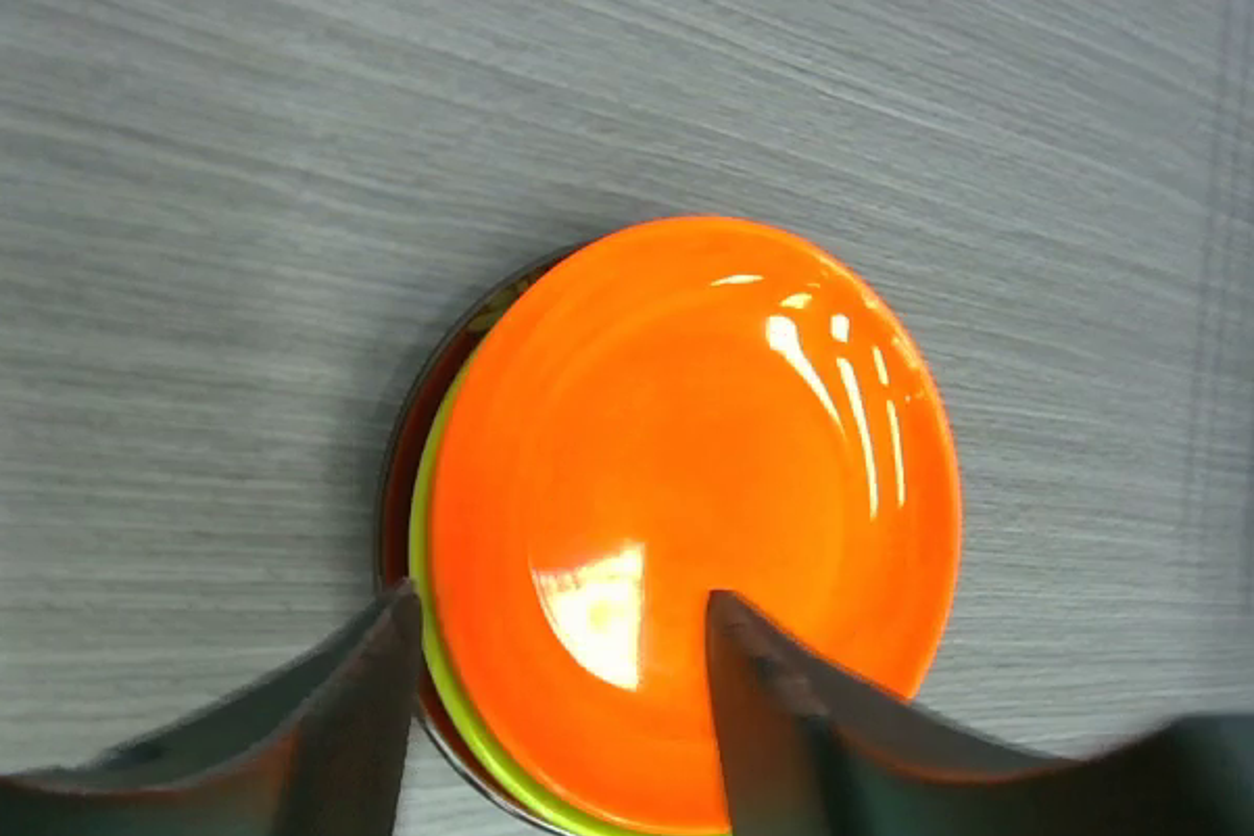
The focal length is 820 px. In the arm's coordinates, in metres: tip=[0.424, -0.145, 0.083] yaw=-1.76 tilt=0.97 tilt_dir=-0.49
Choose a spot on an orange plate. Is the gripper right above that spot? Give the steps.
Orange plate: at (700, 411)
Going straight down, the gripper lands at: (507, 592)
Error right in the image ≈ 0.053 m
Error up in the image ≈ 0.044 m
Image right, in the arm's axes = (cos(yaw), sin(yaw)) = (cos(-1.76), sin(-1.76)) = (-0.188, -0.982)
Image up, in the arm's axes = (-sin(yaw), cos(yaw)) = (0.982, -0.188)
Move = error right · image right + error up · image up = 0.053 · (-0.188, -0.982) + 0.044 · (0.982, -0.188) = (0.033, -0.060) m
New position = tip + move = (0.424, -0.145) + (0.033, -0.060) = (0.457, -0.205) m
Distance to move = √(0.033² + (-0.060)²) = 0.068 m
Lined up (within 0.02 m)? 0.068 ≥ 0.02, so no
